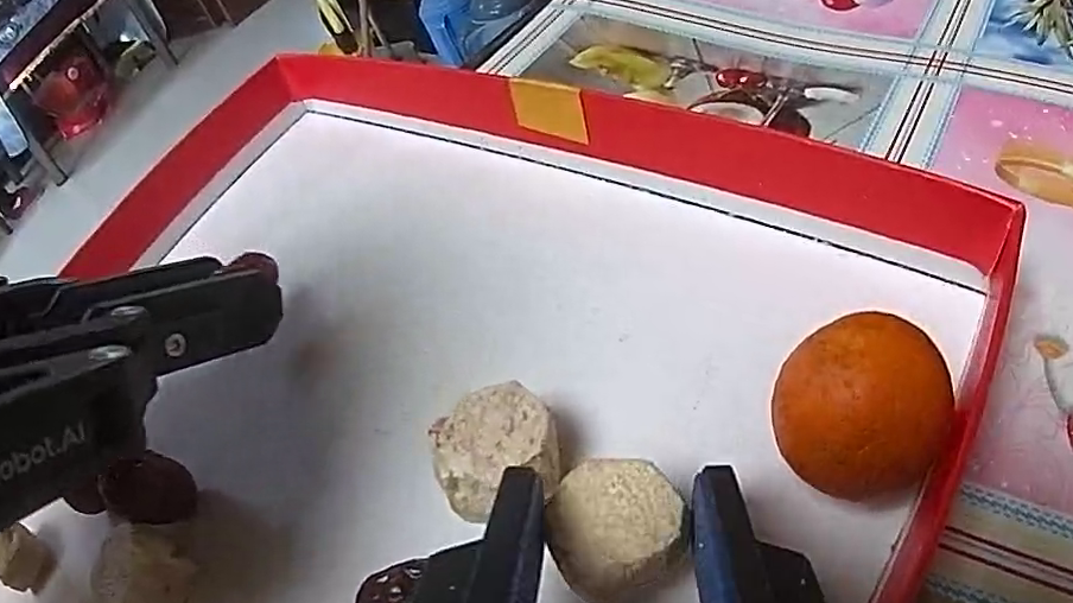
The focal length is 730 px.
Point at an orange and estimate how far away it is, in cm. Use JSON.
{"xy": [862, 405], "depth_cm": 11.2}
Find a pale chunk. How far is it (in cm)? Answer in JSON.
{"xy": [618, 529], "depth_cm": 11.7}
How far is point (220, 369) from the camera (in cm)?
19.0
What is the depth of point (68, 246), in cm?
216.9
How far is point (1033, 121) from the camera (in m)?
0.184
